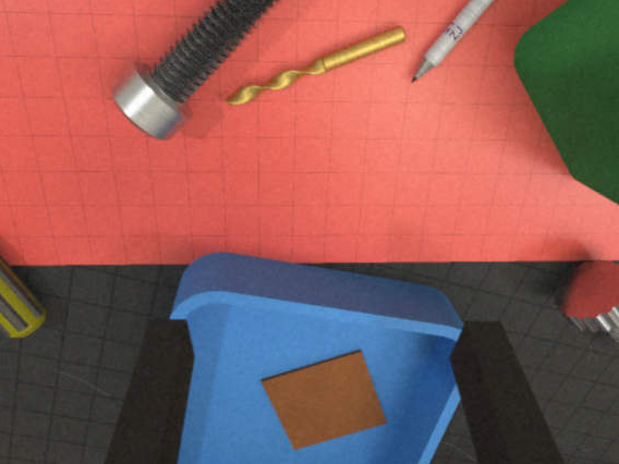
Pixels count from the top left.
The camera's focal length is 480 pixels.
Which of these two is further from the camera: the tray at (277, 343), the spot at pixel (585, 81)?
The tray at (277, 343)
Distance from camera to the tile at (325, 400) minus distance to the bolt at (201, 51): what is it?
10.8 cm
hey which is further back, the spot at pixel (428, 340) or the spot at pixel (488, 114)
The spot at pixel (428, 340)
From this vantage point, how far off is the spot at pixel (591, 401)?
32.4 cm
Can you measure the tile at (325, 400) to the tray at (277, 343)?
5.1 cm
